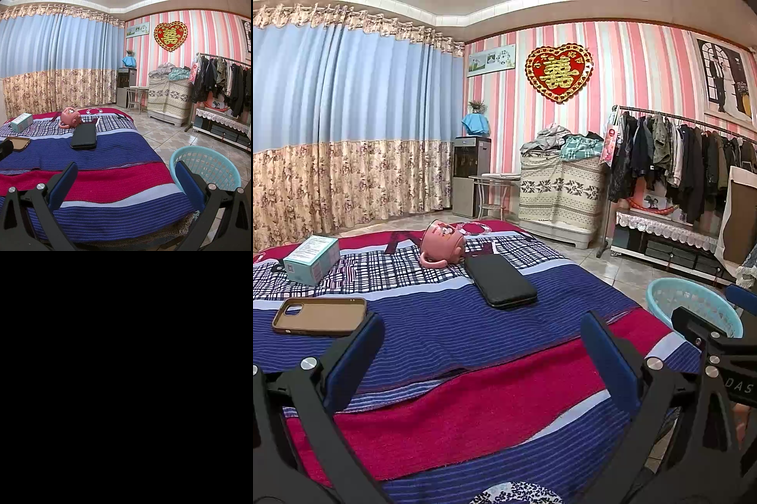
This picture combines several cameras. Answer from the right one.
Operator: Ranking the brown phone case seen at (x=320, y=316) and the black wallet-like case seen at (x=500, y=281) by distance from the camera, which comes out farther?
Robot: The black wallet-like case.
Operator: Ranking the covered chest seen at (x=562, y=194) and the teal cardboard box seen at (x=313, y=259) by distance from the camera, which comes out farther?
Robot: The covered chest.
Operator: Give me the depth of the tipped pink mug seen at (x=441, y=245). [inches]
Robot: 17.3 inches.
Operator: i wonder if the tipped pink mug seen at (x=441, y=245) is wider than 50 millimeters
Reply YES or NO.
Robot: YES.
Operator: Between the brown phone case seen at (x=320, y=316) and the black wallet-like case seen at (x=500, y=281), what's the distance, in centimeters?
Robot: 28.3 centimeters.
